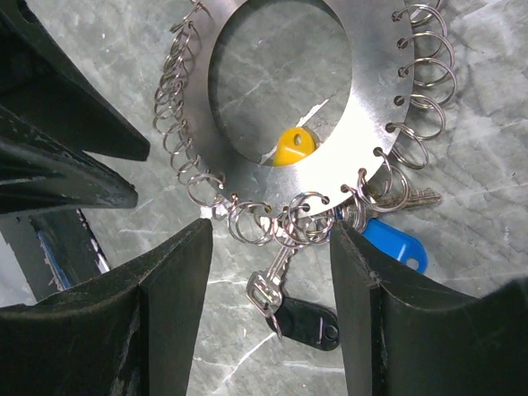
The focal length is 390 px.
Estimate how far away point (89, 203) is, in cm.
17.5
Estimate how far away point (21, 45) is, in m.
0.148
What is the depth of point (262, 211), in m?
0.206
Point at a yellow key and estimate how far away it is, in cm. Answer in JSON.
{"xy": [296, 147], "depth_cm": 19.6}
